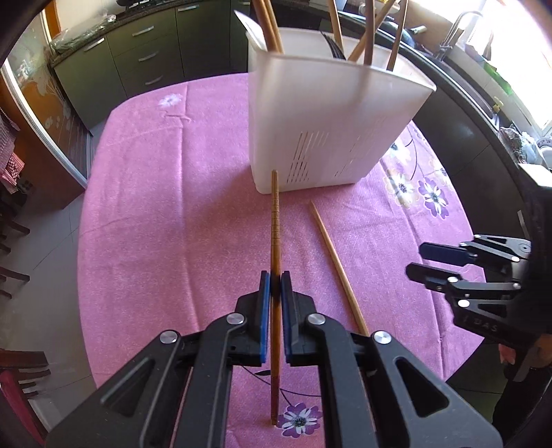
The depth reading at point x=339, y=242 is 220 millimetres.
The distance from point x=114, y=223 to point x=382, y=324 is 326 millimetres.
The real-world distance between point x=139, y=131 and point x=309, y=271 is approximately 311 millimetres.
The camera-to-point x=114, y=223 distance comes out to 199 millimetres.
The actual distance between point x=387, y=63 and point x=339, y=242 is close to 193 millimetres.
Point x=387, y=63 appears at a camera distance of 132 millimetres.
